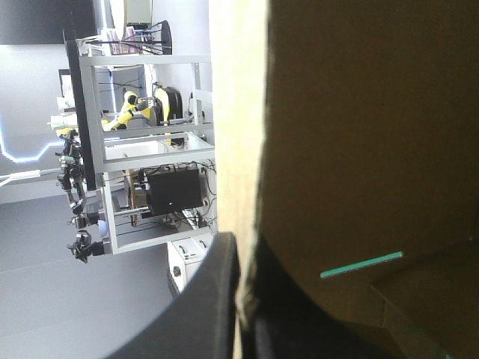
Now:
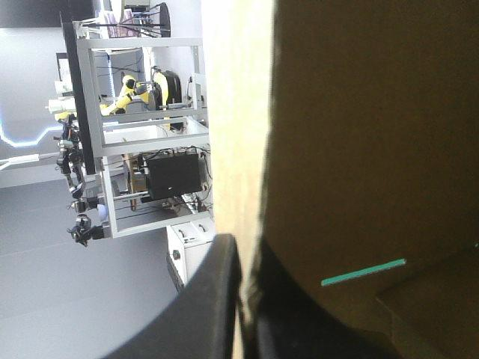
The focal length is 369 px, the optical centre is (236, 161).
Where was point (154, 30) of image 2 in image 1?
[156, 47]
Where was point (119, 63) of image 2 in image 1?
[121, 80]
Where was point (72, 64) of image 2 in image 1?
[75, 80]
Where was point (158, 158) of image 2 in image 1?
[159, 174]
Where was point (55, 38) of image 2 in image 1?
[58, 55]
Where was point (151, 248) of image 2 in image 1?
[151, 265]
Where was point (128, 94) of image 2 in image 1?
[129, 110]
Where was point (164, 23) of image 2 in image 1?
[165, 40]
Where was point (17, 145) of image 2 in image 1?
[18, 161]
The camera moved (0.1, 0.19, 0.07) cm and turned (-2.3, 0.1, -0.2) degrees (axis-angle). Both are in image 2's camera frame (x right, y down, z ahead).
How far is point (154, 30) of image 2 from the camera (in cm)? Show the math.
Match in image 1: (156, 47)
Lens distortion: small
Without the rotation = (156, 47) rotated by (2.3, -0.1, 0.2) degrees = (155, 30)
Disparity in x = 155 - 154 = 1 px, too small to triangulate
Depth by eye: about 378.6 cm
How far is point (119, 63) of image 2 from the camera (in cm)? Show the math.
Match in image 1: (121, 80)
Lens distortion: small
Without the rotation = (121, 80) rotated by (2.3, -0.1, 0.2) degrees = (119, 64)
Disparity in y = 64 - 63 = 1 px, too small to triangulate
Depth by eye: about 399.0 cm
